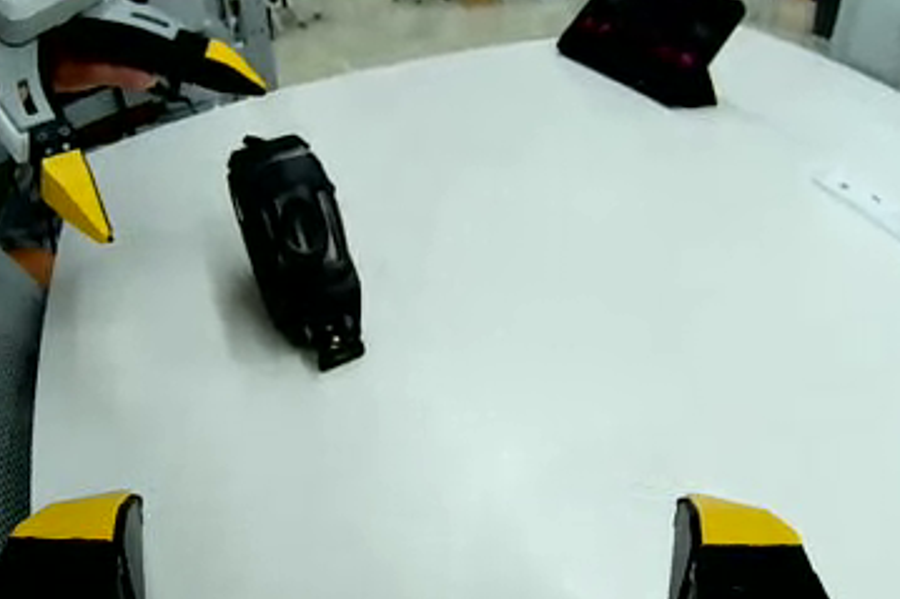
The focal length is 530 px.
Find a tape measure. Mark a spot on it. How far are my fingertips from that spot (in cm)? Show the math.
Where the fingertips would meet: at (425, 479), depth: about 12.5 cm
Tape measure: at (294, 241), depth: about 23.7 cm
Ahead = object depth - fingertip depth = 23.7 - 12.5 = 11.2 cm
Right of the fingertips: about -5.6 cm
Down from the fingertips: about -5.9 cm
Straight-line distance = sqrt(ahead^2 + right^2 + down^2) = sqrt(11.2^2 + (-5.6)^2 + (-5.9)^2) = 13.8 cm
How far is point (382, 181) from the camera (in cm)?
36.7
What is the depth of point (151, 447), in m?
0.201
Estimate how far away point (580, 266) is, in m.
0.282
